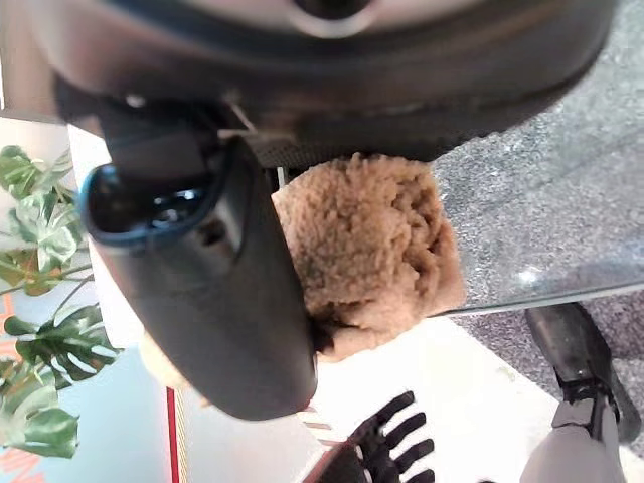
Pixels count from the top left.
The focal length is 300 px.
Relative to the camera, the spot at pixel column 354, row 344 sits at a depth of nine centimetres.
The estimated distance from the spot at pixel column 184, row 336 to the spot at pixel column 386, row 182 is six centimetres.
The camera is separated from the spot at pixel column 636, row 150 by thirty-three centimetres.
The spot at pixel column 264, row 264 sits six centimetres from the camera.
